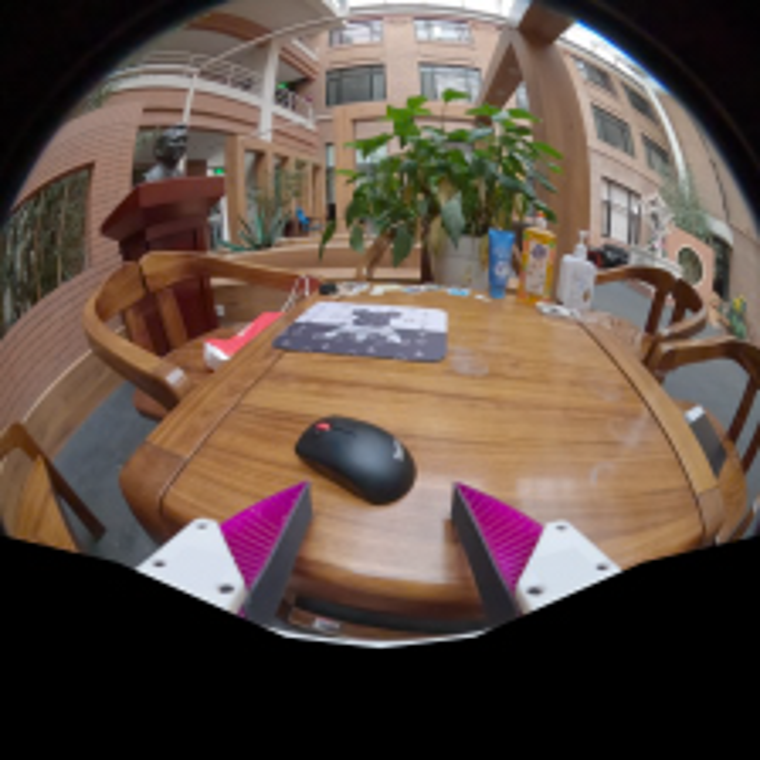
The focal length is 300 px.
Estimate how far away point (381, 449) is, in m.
0.21
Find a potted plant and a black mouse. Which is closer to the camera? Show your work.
Potted plant: at (446, 188), depth ≈ 87.2 cm
Black mouse: at (361, 456), depth ≈ 20.9 cm
Compare the depths: 20.9 < 87.2
Closer: black mouse
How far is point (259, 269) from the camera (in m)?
0.89
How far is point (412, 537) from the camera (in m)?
0.18
